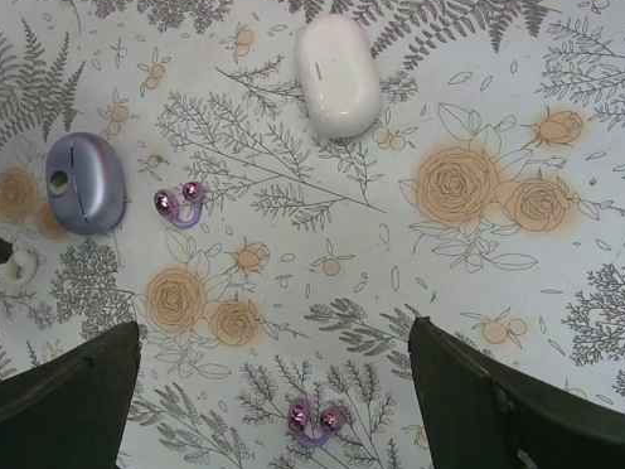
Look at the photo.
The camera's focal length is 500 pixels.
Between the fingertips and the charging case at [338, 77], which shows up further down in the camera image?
the fingertips
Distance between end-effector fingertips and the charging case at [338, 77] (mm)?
161mm
